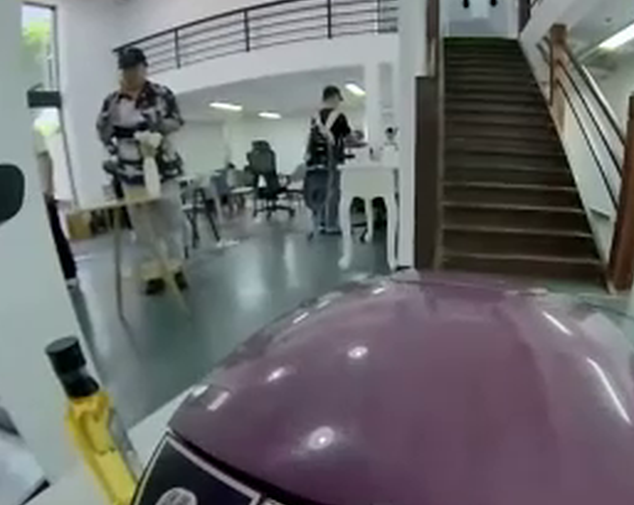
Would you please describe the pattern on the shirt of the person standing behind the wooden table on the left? The shirt has a bold, irregular print of dark and light patches.
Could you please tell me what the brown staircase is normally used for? Walking between floors
What distance separates the point at 92,503 from the camera in meters? 0.350
what is distance between the point at 541,72 and the bottle @ 85,420
Report lengths in meters. 5.282
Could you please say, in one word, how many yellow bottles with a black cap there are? One
Distance of the bottle @ 85,420 from the lens in meters? 0.309
